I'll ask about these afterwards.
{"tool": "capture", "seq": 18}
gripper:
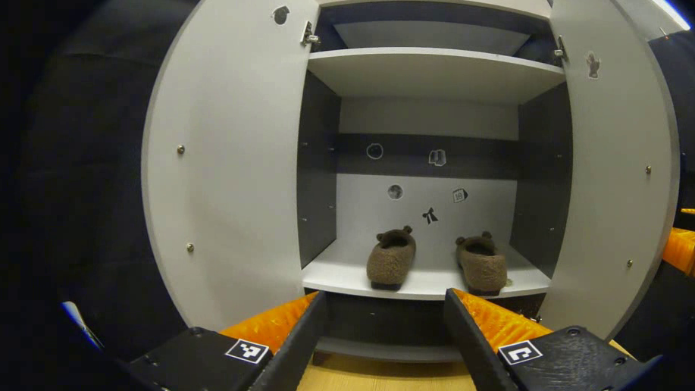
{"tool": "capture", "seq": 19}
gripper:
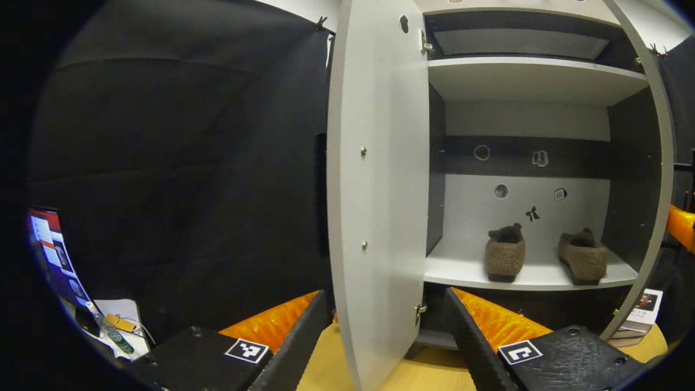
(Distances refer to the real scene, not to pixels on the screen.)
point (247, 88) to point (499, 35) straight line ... 1182mm
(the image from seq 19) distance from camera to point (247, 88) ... 1110mm
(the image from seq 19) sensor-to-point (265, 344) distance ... 89mm
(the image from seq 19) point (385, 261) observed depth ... 278mm
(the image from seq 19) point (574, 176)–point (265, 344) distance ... 734mm
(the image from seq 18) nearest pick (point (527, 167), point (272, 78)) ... point (272, 78)
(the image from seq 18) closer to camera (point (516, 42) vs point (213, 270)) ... point (213, 270)
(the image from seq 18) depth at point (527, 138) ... 456mm
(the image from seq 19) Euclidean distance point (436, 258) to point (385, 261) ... 300mm
